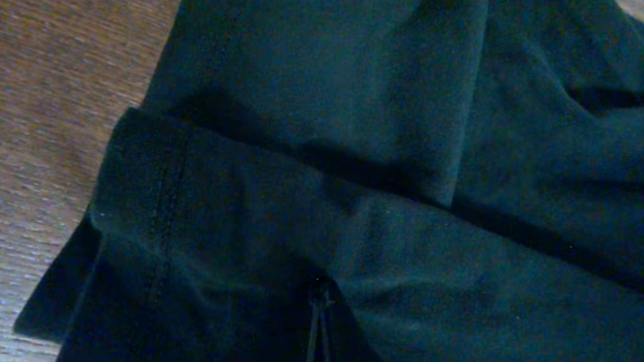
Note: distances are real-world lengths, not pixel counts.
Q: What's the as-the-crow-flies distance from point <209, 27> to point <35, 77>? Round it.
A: approx. 5 centimeters
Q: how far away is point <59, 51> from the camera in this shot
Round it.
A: approx. 9 centimeters
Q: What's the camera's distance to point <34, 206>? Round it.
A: approx. 9 centimeters
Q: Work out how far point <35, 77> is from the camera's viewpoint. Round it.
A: approx. 9 centimeters
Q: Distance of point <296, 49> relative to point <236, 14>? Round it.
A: approx. 2 centimeters
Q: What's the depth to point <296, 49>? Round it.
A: approx. 9 centimeters
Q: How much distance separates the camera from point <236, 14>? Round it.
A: approx. 9 centimeters
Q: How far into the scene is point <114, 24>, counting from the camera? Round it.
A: approx. 9 centimeters
